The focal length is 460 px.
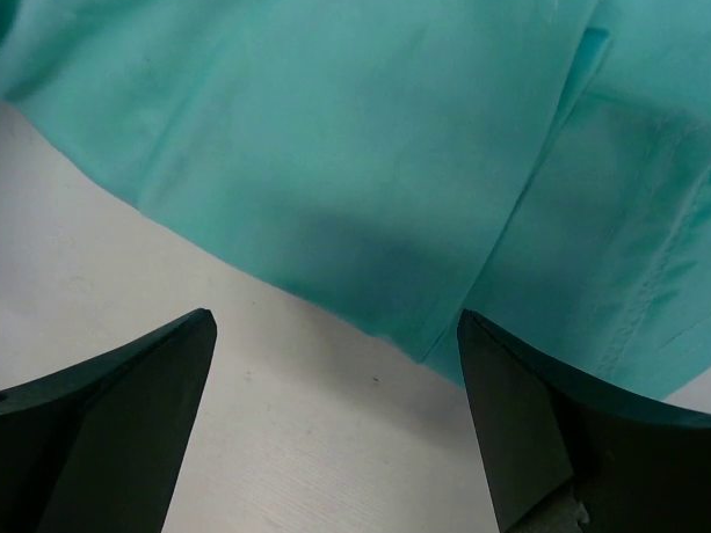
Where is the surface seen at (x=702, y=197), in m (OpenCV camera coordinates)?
(0.103, -0.021, 0.134)

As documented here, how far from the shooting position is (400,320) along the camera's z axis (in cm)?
18.5

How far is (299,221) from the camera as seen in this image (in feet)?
0.617

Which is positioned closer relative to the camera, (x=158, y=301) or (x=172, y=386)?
(x=172, y=386)

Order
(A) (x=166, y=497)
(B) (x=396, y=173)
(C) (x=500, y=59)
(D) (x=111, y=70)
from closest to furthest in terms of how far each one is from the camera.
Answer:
(A) (x=166, y=497), (C) (x=500, y=59), (B) (x=396, y=173), (D) (x=111, y=70)

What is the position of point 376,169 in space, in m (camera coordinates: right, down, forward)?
(0.008, -0.036, 0.168)

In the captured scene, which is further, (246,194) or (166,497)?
(246,194)

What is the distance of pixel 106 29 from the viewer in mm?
183

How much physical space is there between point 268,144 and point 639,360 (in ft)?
0.521

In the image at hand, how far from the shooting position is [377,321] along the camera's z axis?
0.622ft

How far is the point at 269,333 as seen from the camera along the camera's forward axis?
8.50 inches

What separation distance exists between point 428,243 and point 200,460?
0.668 feet

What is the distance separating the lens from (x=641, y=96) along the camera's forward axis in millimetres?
131

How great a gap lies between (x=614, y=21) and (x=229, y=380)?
22.0 centimetres

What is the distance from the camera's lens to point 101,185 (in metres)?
0.221

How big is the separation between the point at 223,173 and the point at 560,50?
0.437ft

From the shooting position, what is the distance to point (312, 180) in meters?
0.179

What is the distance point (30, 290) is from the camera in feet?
0.901

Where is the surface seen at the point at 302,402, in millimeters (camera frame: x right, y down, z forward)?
(-26, 68, 225)

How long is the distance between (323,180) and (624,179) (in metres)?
0.103

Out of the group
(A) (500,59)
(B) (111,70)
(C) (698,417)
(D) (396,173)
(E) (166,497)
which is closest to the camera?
(C) (698,417)

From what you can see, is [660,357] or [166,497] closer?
[166,497]

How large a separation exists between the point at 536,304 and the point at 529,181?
0.147 feet
